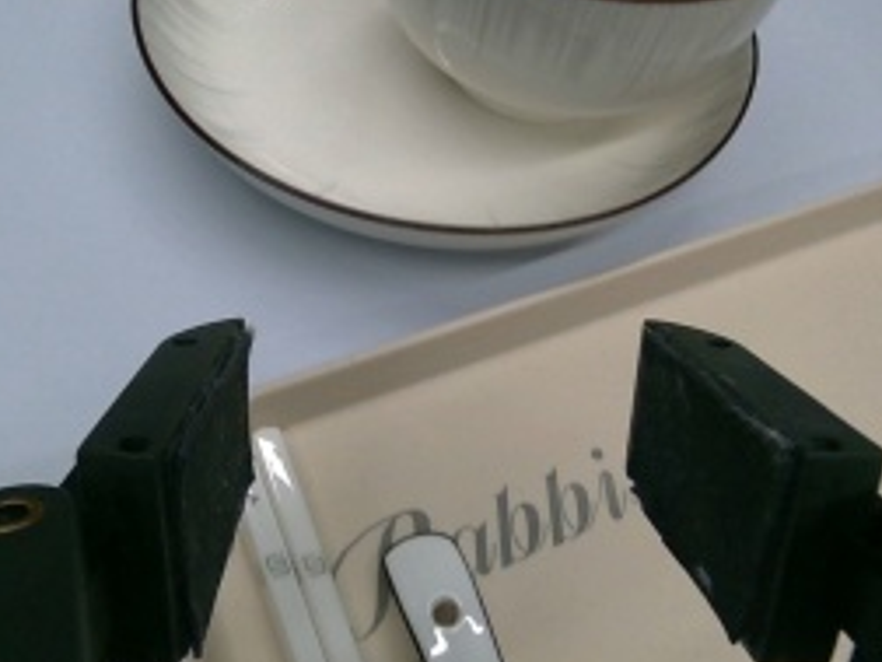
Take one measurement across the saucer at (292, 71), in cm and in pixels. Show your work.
Real size ≈ 15.0 cm
Opposite edges: (142, 50), (700, 167)
Size in the image = √((700 - 142)² + (167 - 50)²) = 570 px
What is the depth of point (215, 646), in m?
0.157
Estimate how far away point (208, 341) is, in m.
0.097
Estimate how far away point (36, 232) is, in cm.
20.8
